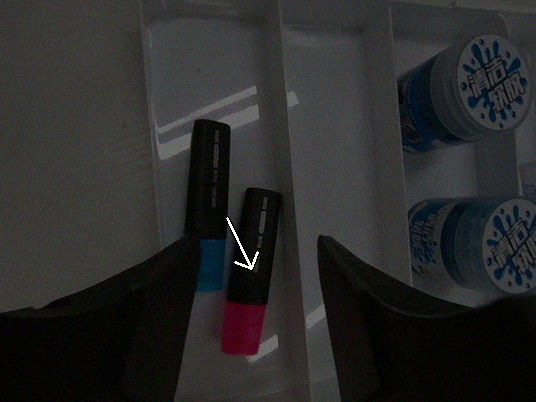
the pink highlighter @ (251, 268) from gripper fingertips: 5.7cm
